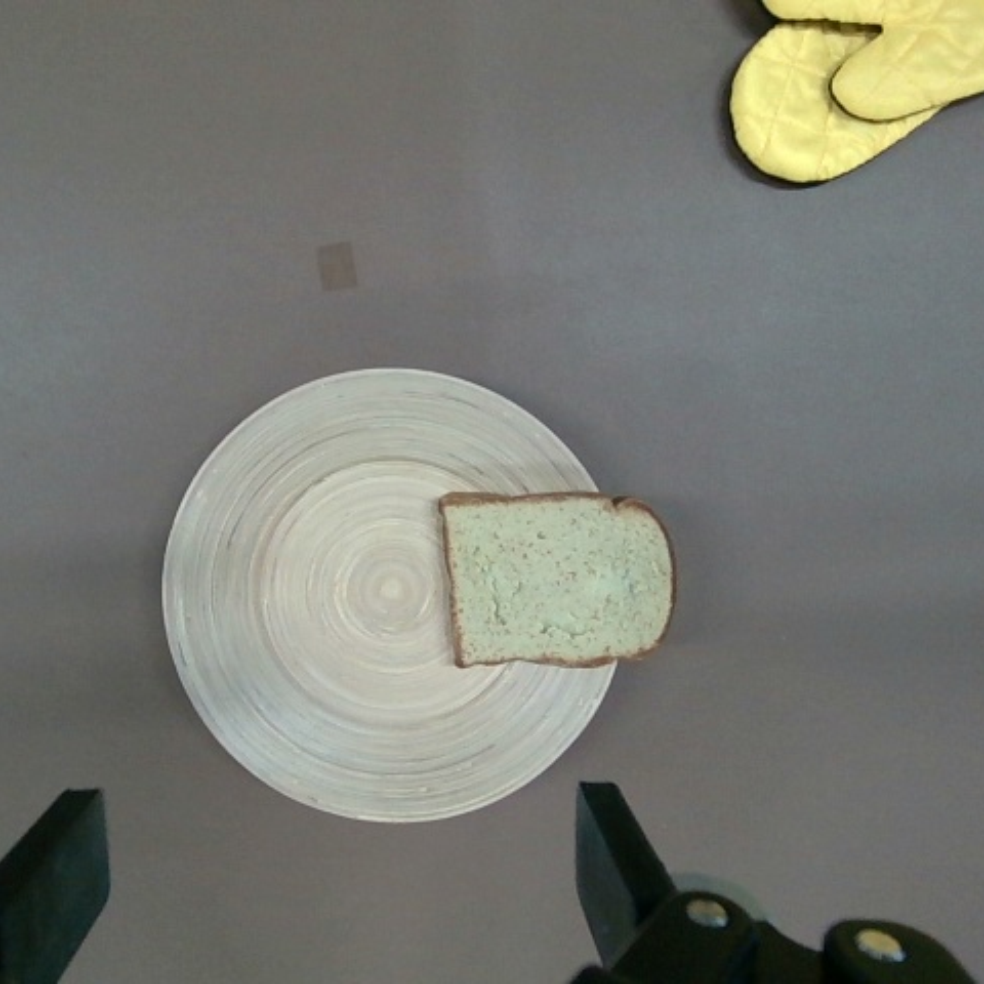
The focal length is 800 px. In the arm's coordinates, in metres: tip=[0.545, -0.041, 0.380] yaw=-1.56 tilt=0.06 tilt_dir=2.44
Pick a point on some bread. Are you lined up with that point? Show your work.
Bread: pixel (560, 575)
Going straight down, the gripper lands at: (403, 517)
Offset right in the image ≈ 0.100 m
Offset up in the image ≈ -0.032 m
Image right, in the arm's axes = (cos(yaw), sin(yaw)) = (cos(-1.56), sin(-1.56)) = (0.011, -1.000)
Image up, in the arm's axes = (-sin(yaw), cos(yaw)) = (1.000, 0.011)
Move = offset right * image right + offset up * image up = 0.100 * (0.011, -1.000) + (-0.032) * (1.000, 0.011) = (-0.031, -0.100) m
Target = tip + move = (0.545, -0.041) + (-0.031, -0.100) = (0.514, -0.141) m
Distance to move = sqrt((-0.031)^2 + (-0.100)^2) = 0.105 m
Lined up (within 0.02 m)? 0.105 >= 0.02, so no
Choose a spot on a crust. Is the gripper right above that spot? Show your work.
Crust: pixel (616, 503)
Going straight down, the gripper lands at: (403, 517)
Offset right in the image ≈ 0.131 m
Offset up in the image ≈ 0.015 m
Image right, in the arm's axes = (cos(yaw), sin(yaw)) = (cos(-1.56), sin(-1.56)) = (0.011, -1.000)
Image up, in the arm's axes = (-sin(yaw), cos(yaw)) = (1.000, 0.011)
Move = offset right * image right + offset up * image up = 0.131 * (0.011, -1.000) + 0.015 * (1.000, 0.011) = (0.016, -0.131) m
Target = tip + move = (0.545, -0.041) + (0.016, -0.131) = (0.561, -0.172) m
Distance to move = sqrt(0.016^2 + (-0.131)^2) = 0.132 m
Lined up (within 0.02 m)? 0.132 >= 0.02, so no
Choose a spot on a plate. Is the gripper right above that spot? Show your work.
Plate: pixel (304, 583)
Going straight down, the gripper lands at: (403, 517)
Offset right in the image ≈ -0.068 m
Offset up in the image ≈ -0.044 m
Image right, in the arm's axes = (cos(yaw), sin(yaw)) = (cos(-1.56), sin(-1.56)) = (0.011, -1.000)
Image up, in the arm's axes = (-sin(yaw), cos(yaw)) = (1.000, 0.011)
Move = offset right * image right + offset up * image up = -0.068 * (0.011, -1.000) + (-0.044) * (1.000, 0.011) = (-0.045, 0.068) m
Target = tip + move = (0.545, -0.041) + (-0.045, 0.068) = (0.500, 0.027) m
Distance to move = sqrt((-0.045)^2 + 0.068^2) = 0.082 m
Lined up (within 0.02 m)? 0.082 >= 0.02, so no
